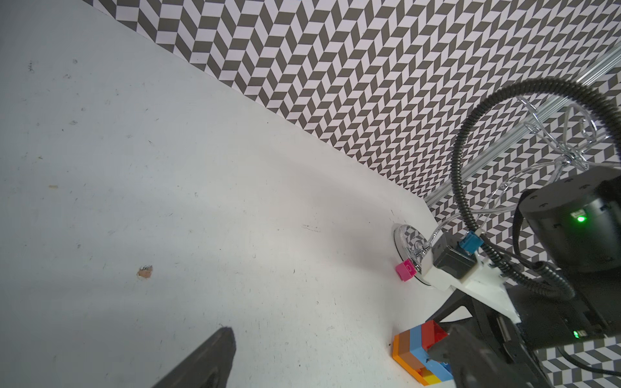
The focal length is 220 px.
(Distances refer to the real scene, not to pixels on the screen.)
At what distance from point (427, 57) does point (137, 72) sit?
0.555 metres

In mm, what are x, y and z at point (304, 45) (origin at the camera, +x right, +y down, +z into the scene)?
(-49, -301, 426)

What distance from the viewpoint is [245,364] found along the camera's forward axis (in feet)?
0.628

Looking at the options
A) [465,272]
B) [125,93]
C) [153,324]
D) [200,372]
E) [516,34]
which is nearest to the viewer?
[200,372]

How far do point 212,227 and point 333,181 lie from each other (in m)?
0.290

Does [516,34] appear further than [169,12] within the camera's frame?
Yes

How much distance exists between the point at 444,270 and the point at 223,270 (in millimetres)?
223

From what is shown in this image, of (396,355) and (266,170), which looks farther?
(266,170)

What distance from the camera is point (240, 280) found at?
0.231 m

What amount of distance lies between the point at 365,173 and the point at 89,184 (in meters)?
0.547

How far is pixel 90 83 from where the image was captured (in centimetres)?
25.2

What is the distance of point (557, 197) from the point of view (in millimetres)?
188

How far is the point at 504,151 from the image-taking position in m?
0.756

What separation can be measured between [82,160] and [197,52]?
0.963ft

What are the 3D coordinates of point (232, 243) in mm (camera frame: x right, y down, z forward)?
(-112, 38, 249)

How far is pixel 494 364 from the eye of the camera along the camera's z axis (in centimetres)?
6.8

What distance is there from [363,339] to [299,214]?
19.0 cm

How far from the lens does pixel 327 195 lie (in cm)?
44.1

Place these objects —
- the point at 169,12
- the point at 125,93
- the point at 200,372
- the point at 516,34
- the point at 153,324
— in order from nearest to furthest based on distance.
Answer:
the point at 200,372 → the point at 153,324 → the point at 125,93 → the point at 169,12 → the point at 516,34

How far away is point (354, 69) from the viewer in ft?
1.581

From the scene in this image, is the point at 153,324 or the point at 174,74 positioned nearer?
the point at 153,324

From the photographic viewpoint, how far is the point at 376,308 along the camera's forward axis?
341mm

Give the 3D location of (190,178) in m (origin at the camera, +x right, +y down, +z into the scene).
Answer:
(-0.169, -0.034, 0.263)
